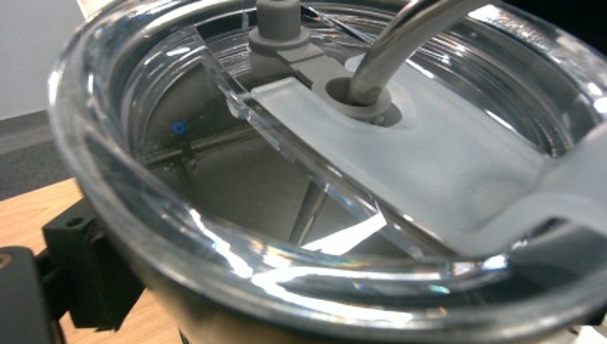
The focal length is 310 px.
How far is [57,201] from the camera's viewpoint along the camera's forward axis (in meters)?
0.364

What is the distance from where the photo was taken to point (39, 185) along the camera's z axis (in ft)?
3.906

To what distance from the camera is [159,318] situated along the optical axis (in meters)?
0.274

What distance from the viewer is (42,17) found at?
1218mm

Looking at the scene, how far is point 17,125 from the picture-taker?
4.720 feet

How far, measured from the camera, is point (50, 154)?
131.6 centimetres

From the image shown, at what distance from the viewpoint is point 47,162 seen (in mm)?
1279

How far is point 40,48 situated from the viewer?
1.277 m

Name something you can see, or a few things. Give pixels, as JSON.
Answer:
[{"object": "lidded tumbler", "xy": [344, 187]}]
